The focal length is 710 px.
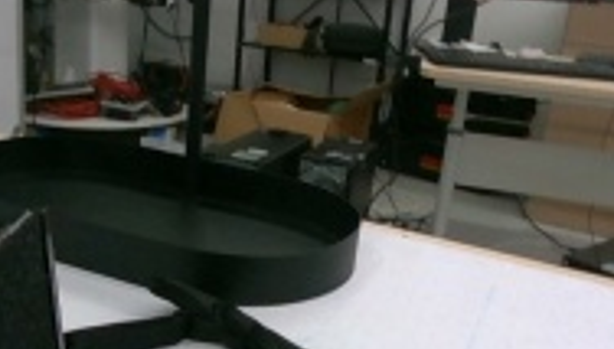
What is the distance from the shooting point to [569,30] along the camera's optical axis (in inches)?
97.78

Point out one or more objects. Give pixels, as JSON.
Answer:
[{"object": "tray", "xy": [230, 256]}]

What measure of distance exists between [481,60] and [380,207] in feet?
3.904

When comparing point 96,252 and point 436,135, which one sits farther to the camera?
point 436,135

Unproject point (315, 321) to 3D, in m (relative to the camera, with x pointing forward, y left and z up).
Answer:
(0.373, -0.004, -0.078)

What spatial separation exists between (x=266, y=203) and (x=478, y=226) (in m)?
2.196

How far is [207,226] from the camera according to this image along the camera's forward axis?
0.486 meters

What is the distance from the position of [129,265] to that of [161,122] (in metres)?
2.787

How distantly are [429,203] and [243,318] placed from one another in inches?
101.38

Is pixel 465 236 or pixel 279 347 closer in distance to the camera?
pixel 279 347

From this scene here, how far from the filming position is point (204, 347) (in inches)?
13.12

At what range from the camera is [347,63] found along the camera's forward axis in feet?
11.359

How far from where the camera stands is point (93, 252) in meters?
0.393

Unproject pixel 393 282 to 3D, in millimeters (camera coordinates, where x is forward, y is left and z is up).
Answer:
(430, -52, -66)

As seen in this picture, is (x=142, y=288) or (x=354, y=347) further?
(x=142, y=288)

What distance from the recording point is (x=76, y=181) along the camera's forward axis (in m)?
0.546

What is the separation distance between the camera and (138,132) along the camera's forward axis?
3078mm

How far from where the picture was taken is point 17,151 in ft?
1.761
